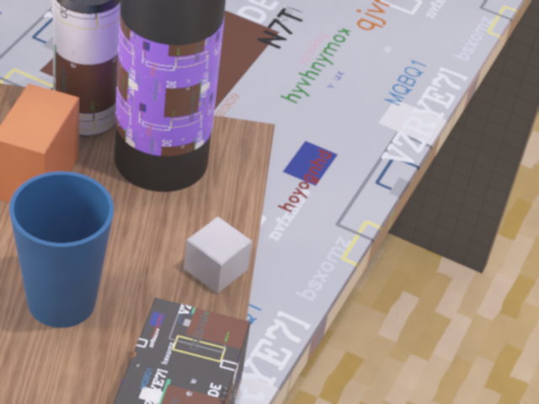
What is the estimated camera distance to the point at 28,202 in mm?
950

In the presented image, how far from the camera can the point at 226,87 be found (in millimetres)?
1184

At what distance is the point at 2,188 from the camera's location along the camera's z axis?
3.452ft

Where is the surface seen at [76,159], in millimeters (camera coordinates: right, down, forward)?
(-154, -34, 1099)

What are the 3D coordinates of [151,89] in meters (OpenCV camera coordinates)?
(-0.087, -0.082, 1.012)

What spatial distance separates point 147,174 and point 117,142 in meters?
0.036

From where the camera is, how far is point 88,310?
0.985 meters

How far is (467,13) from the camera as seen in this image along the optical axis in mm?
1293

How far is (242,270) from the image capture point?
1.033m

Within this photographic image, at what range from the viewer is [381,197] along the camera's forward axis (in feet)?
3.649

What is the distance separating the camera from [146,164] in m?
1.067

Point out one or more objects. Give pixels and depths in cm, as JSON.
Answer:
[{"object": "cup", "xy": [61, 267], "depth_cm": 92.4}]

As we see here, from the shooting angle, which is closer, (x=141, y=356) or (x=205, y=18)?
(x=141, y=356)

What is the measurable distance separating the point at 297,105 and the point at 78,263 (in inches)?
12.57

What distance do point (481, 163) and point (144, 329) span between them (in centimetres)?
102.3

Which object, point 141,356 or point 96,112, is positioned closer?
point 141,356

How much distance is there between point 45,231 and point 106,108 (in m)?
0.160
